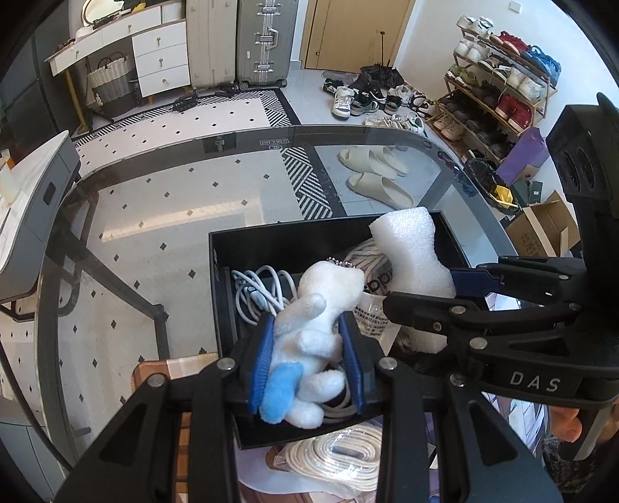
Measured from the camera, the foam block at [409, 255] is 13 cm away.
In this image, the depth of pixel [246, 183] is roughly 83 cm.
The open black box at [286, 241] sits 15 cm from the camera.
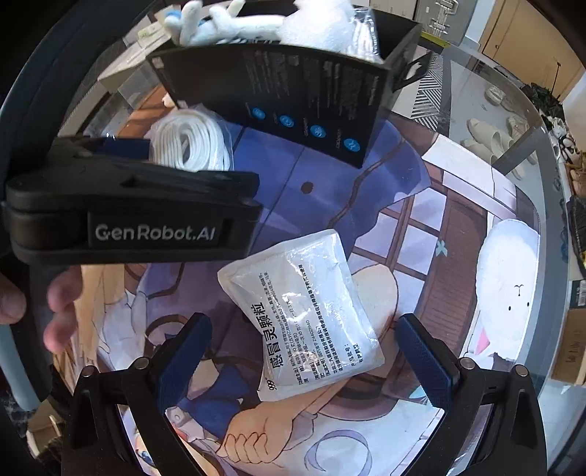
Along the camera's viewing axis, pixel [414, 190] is 13 cm out.
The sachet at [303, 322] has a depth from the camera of 11 cm.
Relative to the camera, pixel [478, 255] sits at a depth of 12 cm.
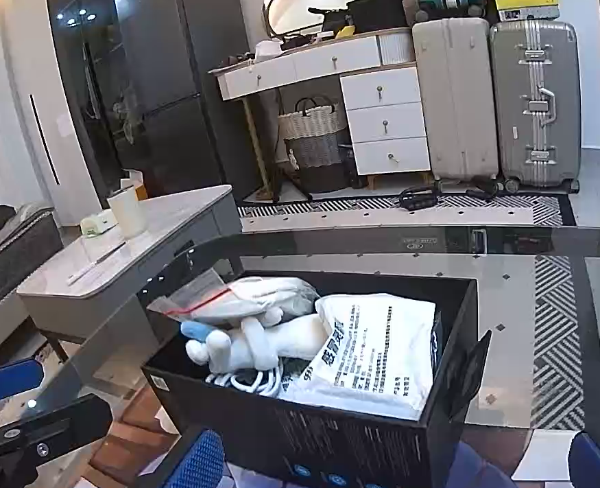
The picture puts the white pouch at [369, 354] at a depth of 20 cm.
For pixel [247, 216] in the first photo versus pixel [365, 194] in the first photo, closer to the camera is pixel [247, 216] in the first photo.
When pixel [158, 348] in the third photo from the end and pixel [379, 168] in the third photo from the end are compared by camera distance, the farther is pixel [379, 168] in the third photo from the end.
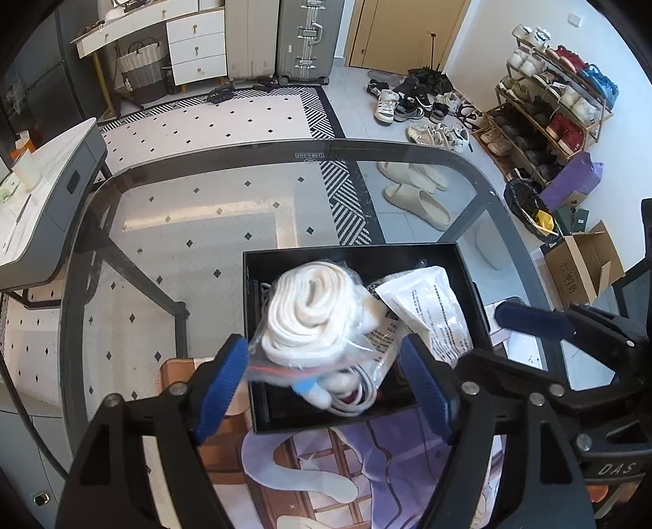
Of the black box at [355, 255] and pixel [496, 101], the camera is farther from pixel [496, 101].
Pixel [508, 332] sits 25 cm from the camera.
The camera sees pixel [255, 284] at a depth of 18 cm.
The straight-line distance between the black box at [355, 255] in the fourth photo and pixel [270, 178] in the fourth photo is 80 cm.
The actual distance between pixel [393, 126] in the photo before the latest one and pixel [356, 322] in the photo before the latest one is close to 167 cm.
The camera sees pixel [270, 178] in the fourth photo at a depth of 88 cm.
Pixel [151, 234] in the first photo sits 68 cm from the camera.
